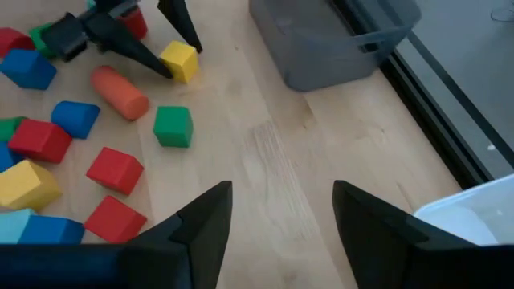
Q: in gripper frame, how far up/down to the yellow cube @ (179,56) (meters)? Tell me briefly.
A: It's 0.047 m up in the gripper's frame.
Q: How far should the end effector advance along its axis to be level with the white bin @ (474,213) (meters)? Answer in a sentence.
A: In the pointing direction, the distance still to close between the jaws and the white bin @ (474,213) is 0.116 m.
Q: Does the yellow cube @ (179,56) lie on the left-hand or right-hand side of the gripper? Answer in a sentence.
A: Horizontally, the yellow cube @ (179,56) is offset from the gripper to the left.
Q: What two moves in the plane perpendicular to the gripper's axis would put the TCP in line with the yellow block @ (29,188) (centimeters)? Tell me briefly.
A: The gripper should go 19.9 cm left and 5.1 cm down.
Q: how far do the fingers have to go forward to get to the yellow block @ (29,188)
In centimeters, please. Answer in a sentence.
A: Ignoring sideways offset, the yellow block @ (29,188) is ahead of the fingertips along the gripper's pointing direction by 8.9 cm.
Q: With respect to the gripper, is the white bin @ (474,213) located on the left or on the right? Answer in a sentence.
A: To reach the white bin @ (474,213), the hand has to go right.
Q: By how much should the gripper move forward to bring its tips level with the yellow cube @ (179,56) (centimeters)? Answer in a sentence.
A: The gripper's remaining advance to be level with the yellow cube @ (179,56) is 20.2 cm.
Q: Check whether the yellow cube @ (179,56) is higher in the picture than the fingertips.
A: Yes.
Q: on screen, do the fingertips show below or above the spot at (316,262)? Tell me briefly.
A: In the frame, the fingertips are above the spot at (316,262).
